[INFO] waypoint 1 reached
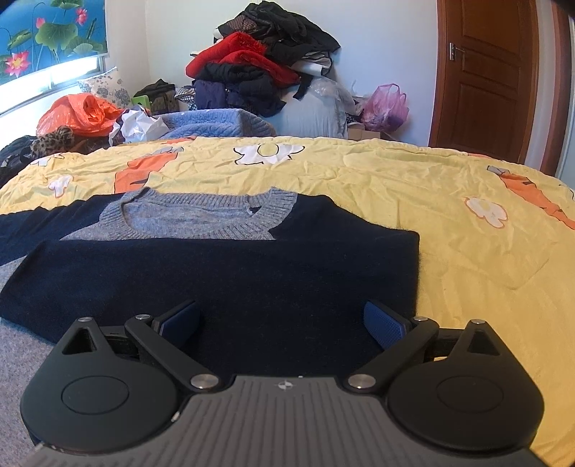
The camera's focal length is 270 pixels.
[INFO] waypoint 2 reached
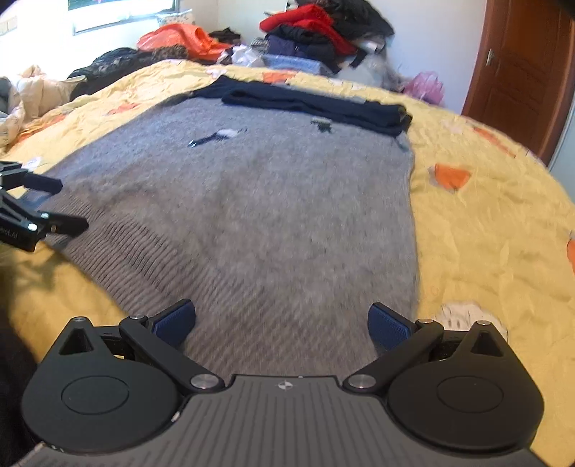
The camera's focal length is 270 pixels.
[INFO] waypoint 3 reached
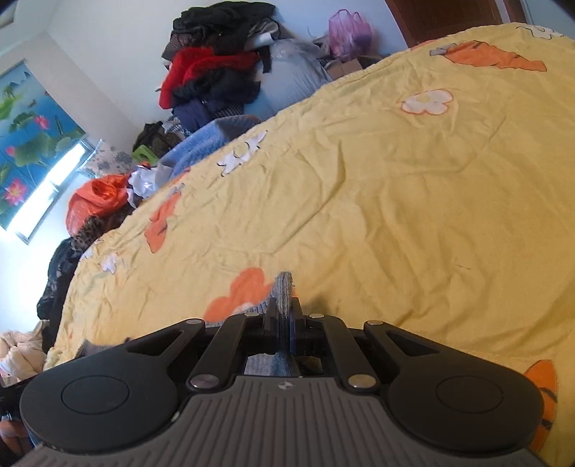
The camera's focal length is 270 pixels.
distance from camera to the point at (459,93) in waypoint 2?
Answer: I'd estimate 165.0cm.
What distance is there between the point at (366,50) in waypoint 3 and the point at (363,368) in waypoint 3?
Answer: roughly 188.7cm
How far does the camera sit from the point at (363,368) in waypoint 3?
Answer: 6.4cm or so.
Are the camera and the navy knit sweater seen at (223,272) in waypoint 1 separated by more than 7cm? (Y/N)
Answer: Y
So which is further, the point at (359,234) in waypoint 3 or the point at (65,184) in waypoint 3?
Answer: I think the point at (65,184) in waypoint 3.
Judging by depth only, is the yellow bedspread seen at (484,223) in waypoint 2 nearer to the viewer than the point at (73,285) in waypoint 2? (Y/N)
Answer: N
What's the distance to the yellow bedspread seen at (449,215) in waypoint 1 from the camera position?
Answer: I'd say 22.2cm.
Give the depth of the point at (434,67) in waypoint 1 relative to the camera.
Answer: It's 141.2cm away.
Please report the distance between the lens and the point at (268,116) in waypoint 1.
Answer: Estimated at 144.1cm.
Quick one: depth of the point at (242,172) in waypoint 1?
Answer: About 30.1cm from the camera.
